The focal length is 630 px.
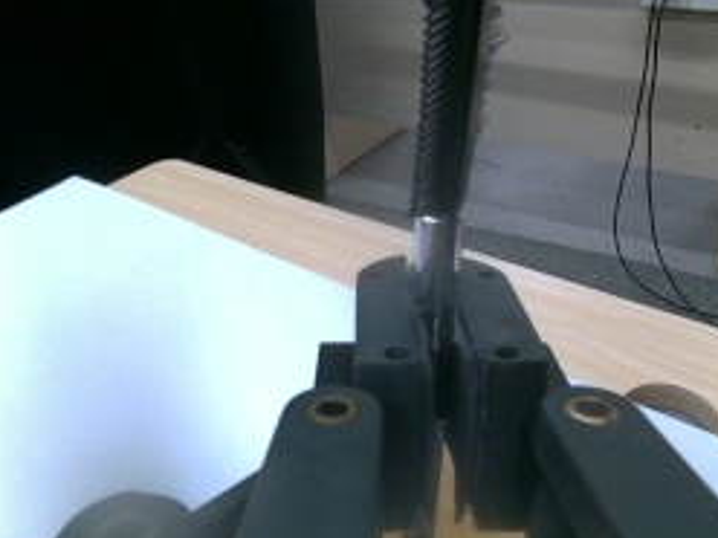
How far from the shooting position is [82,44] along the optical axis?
4.305ft

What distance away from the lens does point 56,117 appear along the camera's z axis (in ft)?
4.290

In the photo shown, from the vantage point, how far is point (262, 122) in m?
1.463

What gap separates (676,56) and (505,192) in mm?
555

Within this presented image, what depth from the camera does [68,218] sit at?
535mm

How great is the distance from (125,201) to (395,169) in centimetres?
154.5

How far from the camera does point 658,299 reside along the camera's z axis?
1408 millimetres

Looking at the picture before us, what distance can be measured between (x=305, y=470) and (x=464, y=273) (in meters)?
0.048

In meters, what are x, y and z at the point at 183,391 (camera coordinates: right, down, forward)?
(-0.096, 0.068, 0.348)

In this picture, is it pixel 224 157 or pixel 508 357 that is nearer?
pixel 508 357

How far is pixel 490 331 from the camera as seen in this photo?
8.2 centimetres

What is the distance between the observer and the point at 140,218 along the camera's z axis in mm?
520

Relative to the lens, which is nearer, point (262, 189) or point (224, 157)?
point (262, 189)

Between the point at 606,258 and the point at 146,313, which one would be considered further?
the point at 606,258

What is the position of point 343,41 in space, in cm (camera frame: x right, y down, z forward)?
(-4.0, -59.8, 165.7)

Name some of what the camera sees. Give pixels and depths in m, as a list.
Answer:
- thin comb-headed brush (455, 85): 0.077 m

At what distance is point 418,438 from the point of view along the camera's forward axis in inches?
3.12

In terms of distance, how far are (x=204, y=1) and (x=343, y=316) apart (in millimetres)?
1194
